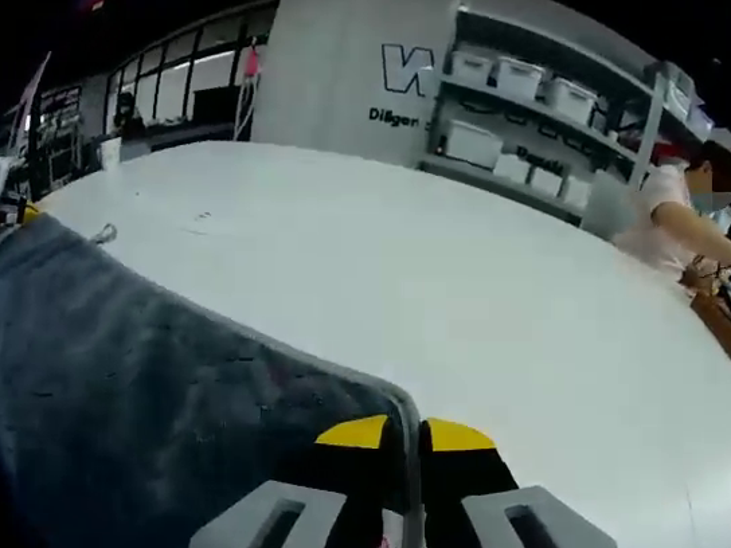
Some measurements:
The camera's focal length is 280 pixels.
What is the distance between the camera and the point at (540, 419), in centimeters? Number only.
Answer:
12.1
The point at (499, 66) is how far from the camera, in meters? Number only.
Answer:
1.277
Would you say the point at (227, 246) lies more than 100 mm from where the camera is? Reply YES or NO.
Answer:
YES
